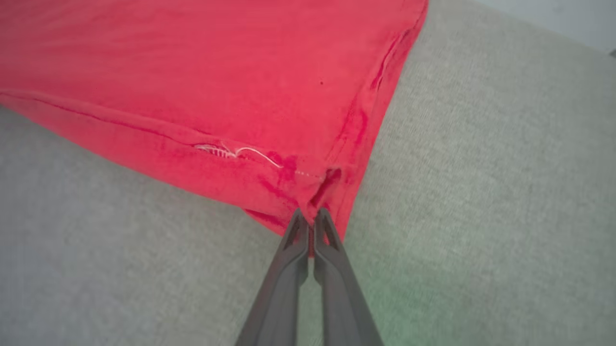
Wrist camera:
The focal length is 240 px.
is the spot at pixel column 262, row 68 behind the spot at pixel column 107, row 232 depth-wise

Yes

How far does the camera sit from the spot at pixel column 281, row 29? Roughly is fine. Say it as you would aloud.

Eighteen centimetres

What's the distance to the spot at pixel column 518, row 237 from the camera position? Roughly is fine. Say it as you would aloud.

Thirteen centimetres

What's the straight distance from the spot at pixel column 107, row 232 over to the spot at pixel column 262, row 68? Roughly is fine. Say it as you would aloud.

Fourteen centimetres

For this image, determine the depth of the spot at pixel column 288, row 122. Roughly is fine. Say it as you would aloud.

Sixteen centimetres

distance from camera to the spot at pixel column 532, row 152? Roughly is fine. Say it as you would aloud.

Fifteen centimetres

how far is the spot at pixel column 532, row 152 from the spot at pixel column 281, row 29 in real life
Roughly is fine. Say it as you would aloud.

Twenty centimetres

